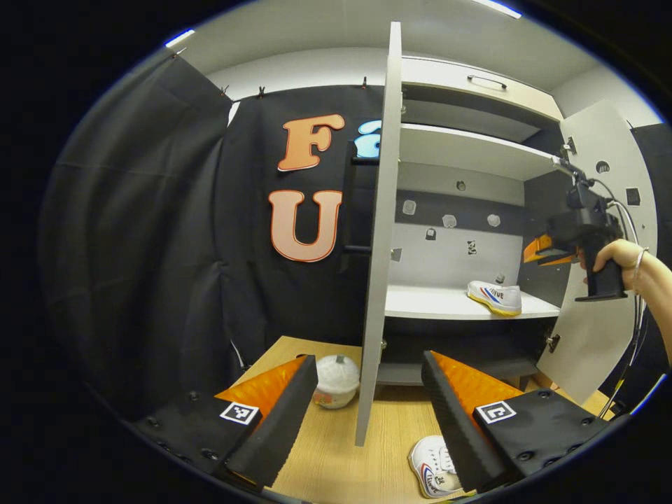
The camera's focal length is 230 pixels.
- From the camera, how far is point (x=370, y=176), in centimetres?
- roughly 70.7cm
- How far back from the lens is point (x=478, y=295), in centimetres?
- roughly 43.1cm
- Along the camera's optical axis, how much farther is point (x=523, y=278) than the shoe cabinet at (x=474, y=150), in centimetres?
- roughly 9.8cm
